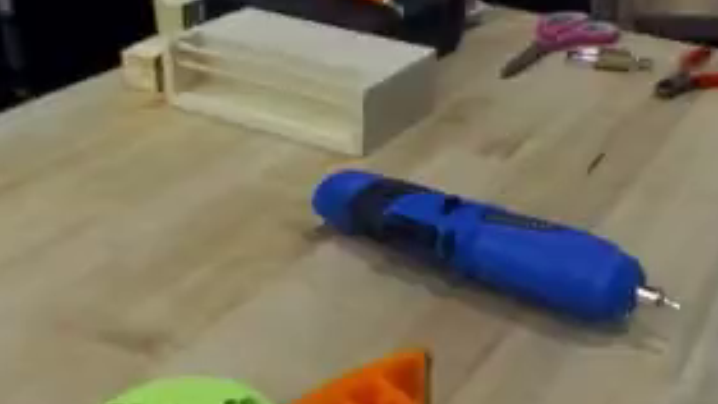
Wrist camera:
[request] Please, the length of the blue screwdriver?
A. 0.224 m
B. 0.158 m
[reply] A. 0.224 m
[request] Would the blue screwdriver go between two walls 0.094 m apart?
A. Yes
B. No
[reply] A. Yes
